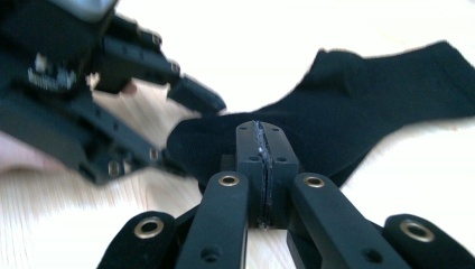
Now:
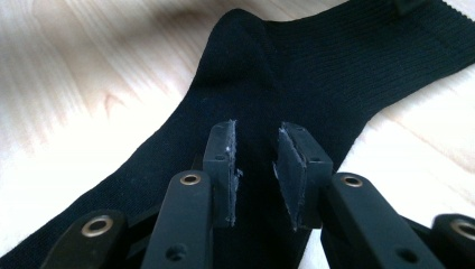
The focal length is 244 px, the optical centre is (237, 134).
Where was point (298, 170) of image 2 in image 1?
on the gripper
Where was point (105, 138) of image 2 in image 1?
hidden
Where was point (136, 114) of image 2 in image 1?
hidden
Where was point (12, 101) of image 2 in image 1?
hidden
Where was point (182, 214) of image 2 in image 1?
on the gripper
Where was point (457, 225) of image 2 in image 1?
on the gripper
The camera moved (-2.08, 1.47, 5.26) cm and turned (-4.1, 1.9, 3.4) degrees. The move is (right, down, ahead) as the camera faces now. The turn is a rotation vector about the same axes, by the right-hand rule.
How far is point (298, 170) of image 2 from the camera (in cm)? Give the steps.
Match in image 1: it moves with the camera, so can't triangulate
Depth by eye ~ 7.5 cm
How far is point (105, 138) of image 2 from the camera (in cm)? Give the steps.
Match in image 1: hidden, so can't triangulate
Depth by eye ~ 12.1 cm
